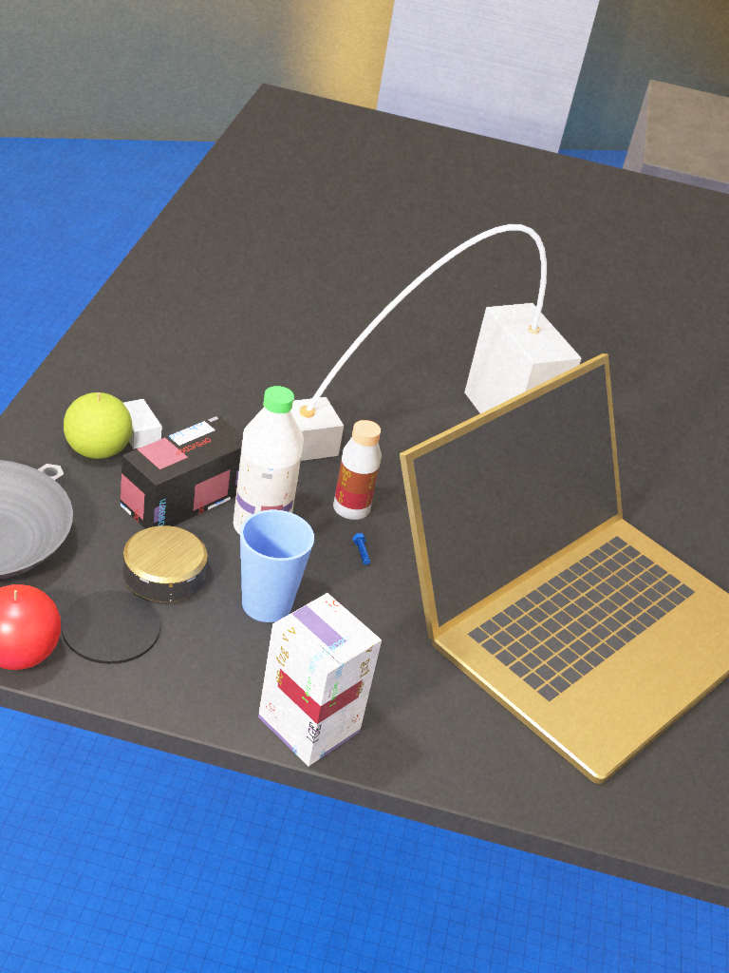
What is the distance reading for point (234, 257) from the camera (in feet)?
5.88

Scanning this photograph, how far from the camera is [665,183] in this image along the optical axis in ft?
7.34

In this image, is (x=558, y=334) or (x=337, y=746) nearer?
(x=337, y=746)

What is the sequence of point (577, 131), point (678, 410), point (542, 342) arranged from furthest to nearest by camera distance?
1. point (577, 131)
2. point (678, 410)
3. point (542, 342)

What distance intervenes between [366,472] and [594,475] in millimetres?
264

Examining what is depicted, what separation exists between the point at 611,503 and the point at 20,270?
2.25 meters

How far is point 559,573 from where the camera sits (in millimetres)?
1352

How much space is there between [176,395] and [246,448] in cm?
27.8

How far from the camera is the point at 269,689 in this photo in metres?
1.11

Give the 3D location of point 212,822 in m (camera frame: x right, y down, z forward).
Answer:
(-0.253, 0.558, 2.027)

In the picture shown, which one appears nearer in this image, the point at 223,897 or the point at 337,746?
the point at 337,746

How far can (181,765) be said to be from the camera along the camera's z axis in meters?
2.10

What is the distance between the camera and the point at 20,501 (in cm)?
130.5

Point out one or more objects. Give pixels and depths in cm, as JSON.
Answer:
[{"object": "box", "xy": [318, 677], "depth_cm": 104.5}, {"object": "block", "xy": [142, 424], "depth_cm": 141.5}]

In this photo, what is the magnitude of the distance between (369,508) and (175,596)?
0.875 feet

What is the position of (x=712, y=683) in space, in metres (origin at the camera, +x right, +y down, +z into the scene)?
(0.359, 0.203, 1.258)

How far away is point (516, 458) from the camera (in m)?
1.29

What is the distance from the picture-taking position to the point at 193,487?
1.32m
